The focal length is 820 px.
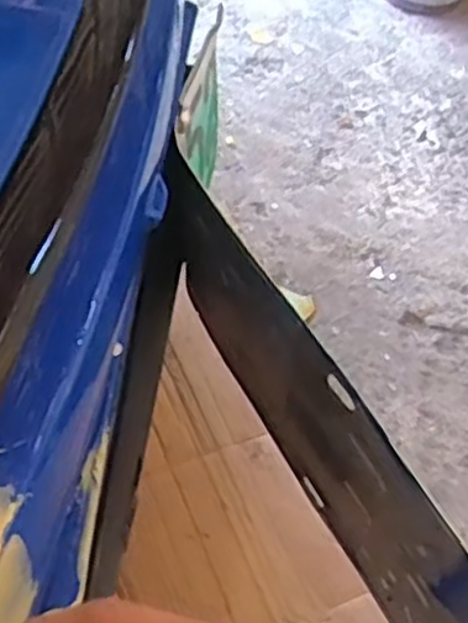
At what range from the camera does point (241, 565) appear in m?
0.82

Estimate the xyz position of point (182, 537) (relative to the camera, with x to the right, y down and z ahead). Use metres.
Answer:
(-0.052, 0.229, 0.825)

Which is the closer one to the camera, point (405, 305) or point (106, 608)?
point (106, 608)

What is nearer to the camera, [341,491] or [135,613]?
[135,613]

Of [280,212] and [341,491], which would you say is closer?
[341,491]

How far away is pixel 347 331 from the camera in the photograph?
992 mm

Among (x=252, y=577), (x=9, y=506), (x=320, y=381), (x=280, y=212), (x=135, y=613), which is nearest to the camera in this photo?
(x=135, y=613)

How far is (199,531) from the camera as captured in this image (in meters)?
0.83

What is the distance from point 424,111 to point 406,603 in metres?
0.96

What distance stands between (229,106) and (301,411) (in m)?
0.83

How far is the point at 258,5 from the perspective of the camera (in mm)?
1372

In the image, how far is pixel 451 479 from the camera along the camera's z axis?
0.89m

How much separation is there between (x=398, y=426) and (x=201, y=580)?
0.935ft

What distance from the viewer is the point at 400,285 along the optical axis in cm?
104.4

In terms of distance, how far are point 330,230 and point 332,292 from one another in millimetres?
108

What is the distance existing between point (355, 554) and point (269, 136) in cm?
82.5

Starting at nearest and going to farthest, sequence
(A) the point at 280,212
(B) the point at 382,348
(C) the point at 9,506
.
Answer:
(C) the point at 9,506, (B) the point at 382,348, (A) the point at 280,212

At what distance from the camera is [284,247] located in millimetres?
1070

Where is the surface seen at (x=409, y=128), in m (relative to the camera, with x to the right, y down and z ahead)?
(0.258, -0.269, 1.231)

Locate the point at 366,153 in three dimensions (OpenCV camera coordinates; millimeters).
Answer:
(189, -225, 1189)

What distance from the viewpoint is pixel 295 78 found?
1279 millimetres

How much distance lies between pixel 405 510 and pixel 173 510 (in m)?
0.49

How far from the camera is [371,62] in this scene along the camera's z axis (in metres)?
1.32
